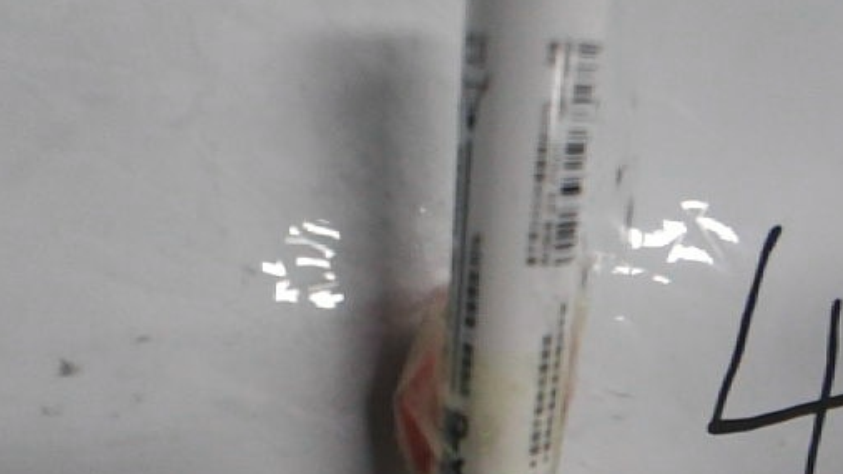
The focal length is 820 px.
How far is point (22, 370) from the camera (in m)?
0.108
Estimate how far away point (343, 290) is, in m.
0.124
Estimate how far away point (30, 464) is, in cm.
11.2
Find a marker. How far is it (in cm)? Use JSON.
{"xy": [534, 15], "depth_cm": 7.6}
